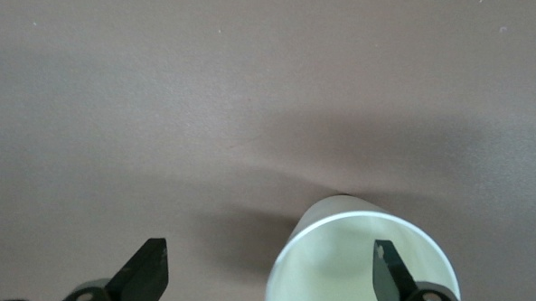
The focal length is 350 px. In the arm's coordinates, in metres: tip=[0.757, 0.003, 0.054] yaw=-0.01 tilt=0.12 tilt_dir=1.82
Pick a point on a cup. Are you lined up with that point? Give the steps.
Cup: pixel (320, 296)
Going straight down, the gripper lands at: (270, 259)
Error right in the image ≈ 0.025 m
Error up in the image ≈ -0.032 m
Image right, in the arm's axes = (cos(yaw), sin(yaw)) = (cos(-0.01), sin(-0.01)) = (1.000, -0.010)
Image up, in the arm's axes = (-sin(yaw), cos(yaw)) = (0.010, 1.000)
Move = error right * image right + error up * image up = 0.025 * (1.000, -0.010) + (-0.032) * (0.010, 1.000) = (0.025, -0.032) m
New position = tip + move = (0.757, 0.003) + (0.025, -0.032) = (0.782, -0.029) m
Length of the move = sqrt(0.025^2 + (-0.032)^2) = 0.041 m
Lined up (within 0.02 m)? 0.041 >= 0.02, so no
